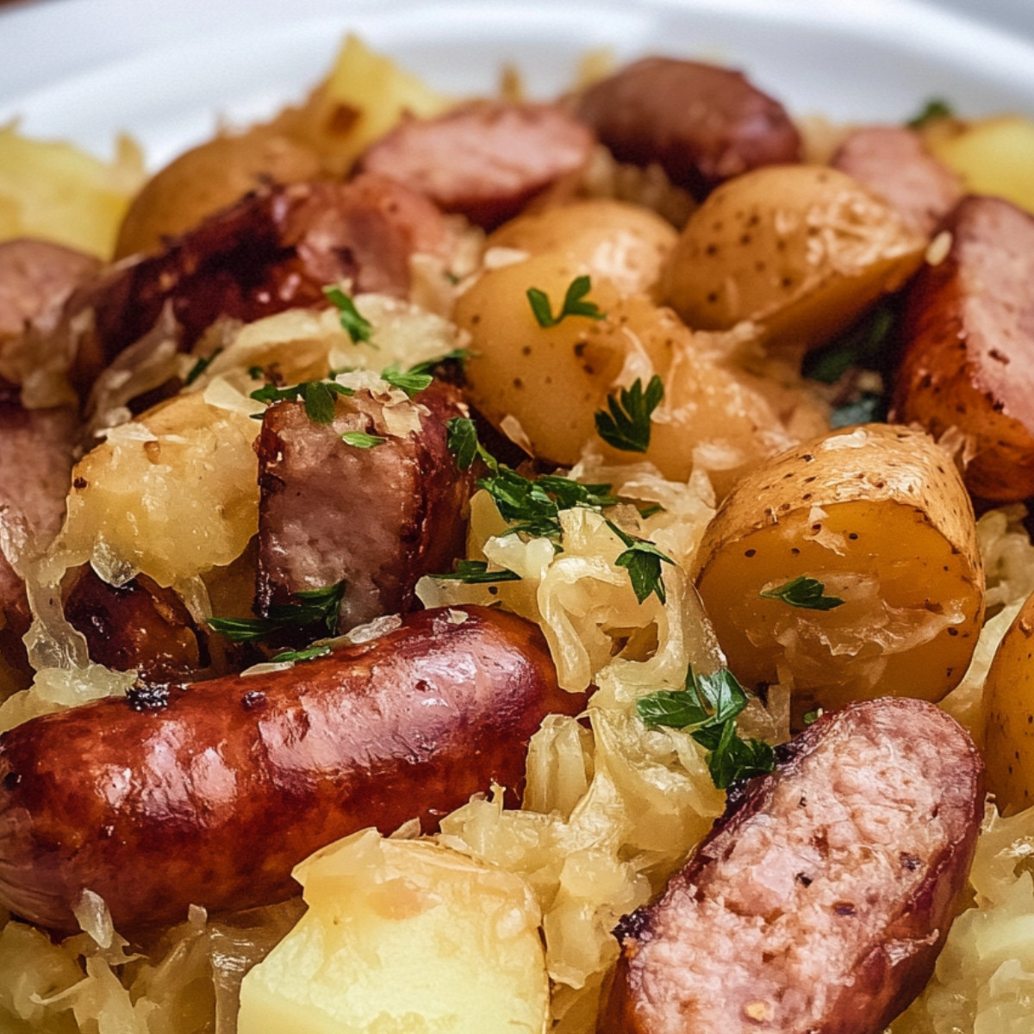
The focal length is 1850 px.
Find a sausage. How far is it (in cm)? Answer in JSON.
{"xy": [260, 264], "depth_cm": 28.1}
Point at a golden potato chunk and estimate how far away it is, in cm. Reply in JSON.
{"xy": [846, 570], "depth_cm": 23.5}
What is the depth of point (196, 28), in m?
0.43
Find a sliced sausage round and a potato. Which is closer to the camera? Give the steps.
Sliced sausage round: pixel (688, 121), depth: about 33.5 cm
Potato: pixel (610, 361), depth: about 26.4 cm
Compare the depths: 26.4 < 33.5
Closer to the camera: potato
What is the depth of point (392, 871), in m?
0.22
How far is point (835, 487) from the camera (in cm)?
23.6
